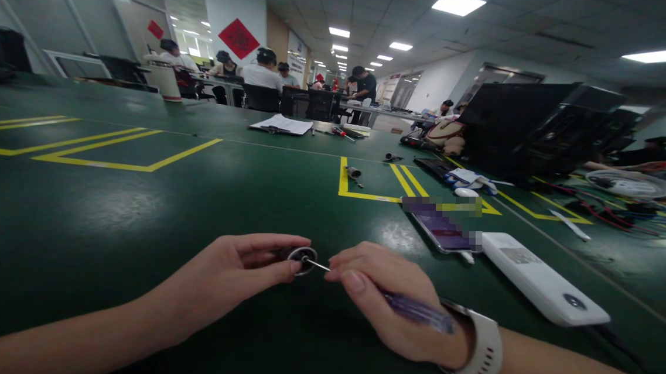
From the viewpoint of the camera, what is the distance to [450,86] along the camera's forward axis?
502.5 centimetres

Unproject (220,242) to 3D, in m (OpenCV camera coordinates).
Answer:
(-0.091, 0.059, 0.158)

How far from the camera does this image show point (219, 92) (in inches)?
151.04

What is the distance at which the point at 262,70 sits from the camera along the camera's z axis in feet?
6.589

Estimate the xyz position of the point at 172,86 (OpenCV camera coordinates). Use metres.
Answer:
(-0.764, -0.642, 0.866)

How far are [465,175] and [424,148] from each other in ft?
1.219

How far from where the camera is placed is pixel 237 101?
8.544 feet

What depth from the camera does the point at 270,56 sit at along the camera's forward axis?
1.990m

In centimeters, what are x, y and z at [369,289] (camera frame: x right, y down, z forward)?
(2.5, 9.1, 12.9)

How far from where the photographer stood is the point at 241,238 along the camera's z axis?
0.544 ft

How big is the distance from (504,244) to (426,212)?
5.35 inches

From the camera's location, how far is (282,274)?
0.156 meters

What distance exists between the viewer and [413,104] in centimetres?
696.4

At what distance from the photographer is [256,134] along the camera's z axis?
27.05 inches
